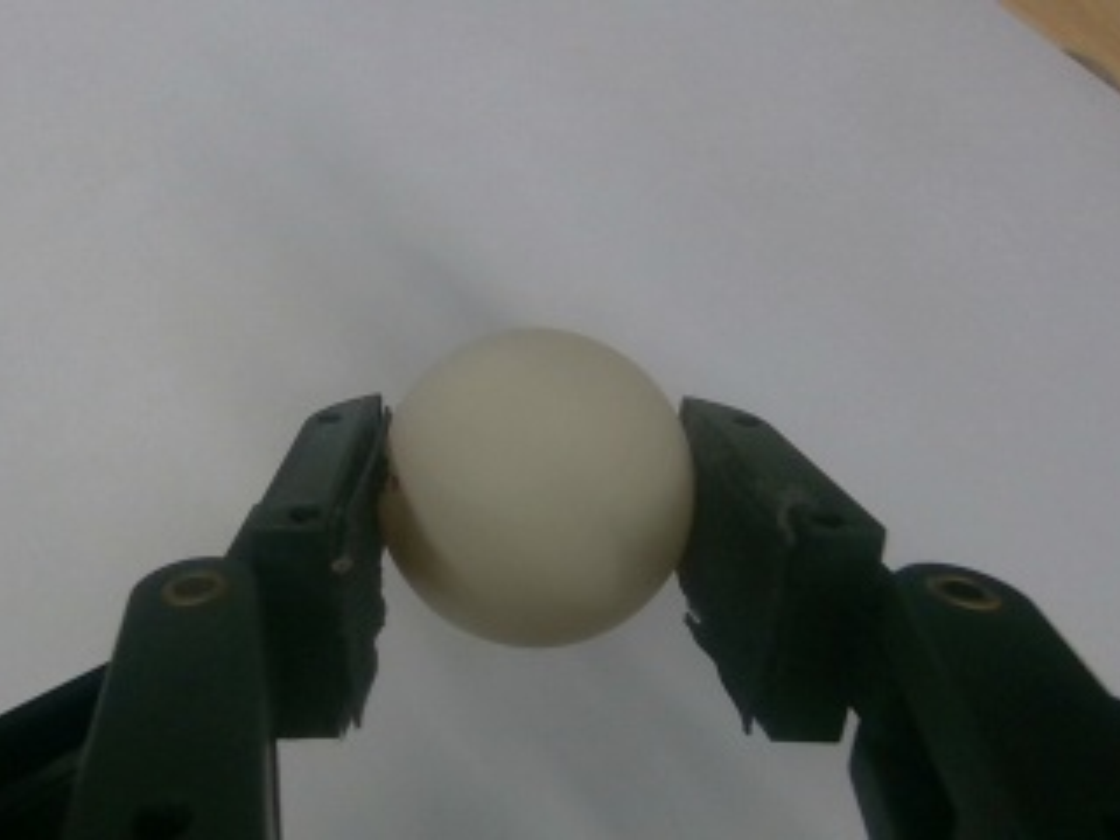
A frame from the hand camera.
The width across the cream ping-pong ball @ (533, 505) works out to 0.037 m.
